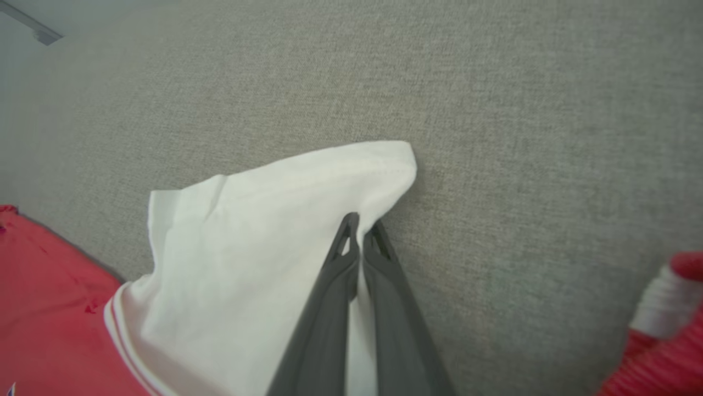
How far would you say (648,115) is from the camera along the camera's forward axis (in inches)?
3.10

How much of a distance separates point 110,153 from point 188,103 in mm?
68

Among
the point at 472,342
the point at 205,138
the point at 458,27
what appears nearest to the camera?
the point at 472,342

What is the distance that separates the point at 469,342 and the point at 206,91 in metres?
0.174

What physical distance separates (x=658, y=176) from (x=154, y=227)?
0.644 feet

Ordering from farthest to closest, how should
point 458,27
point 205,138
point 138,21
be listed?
point 138,21, point 205,138, point 458,27

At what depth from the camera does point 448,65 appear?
106mm

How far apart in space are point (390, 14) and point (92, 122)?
0.733ft

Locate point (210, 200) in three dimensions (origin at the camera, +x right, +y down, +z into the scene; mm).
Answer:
(-68, 2, 128)

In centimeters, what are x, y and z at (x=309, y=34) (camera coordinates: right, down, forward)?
(-2.2, -8.3, 13.8)

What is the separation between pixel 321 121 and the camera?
0.122 meters

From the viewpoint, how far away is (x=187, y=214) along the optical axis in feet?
0.430

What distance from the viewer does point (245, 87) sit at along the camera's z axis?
0.470 feet

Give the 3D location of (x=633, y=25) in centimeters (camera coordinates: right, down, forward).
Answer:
(9.7, -5.9, 8.7)

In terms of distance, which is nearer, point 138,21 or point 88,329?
point 88,329

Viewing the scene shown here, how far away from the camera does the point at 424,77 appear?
109mm

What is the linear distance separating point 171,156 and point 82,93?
0.161 meters

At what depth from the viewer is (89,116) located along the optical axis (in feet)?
0.650

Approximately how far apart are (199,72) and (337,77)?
0.096 m

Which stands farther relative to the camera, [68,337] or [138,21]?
[138,21]

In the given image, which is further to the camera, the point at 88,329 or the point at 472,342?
the point at 88,329

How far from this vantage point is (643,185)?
7.6 cm

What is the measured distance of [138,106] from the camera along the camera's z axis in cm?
17.5
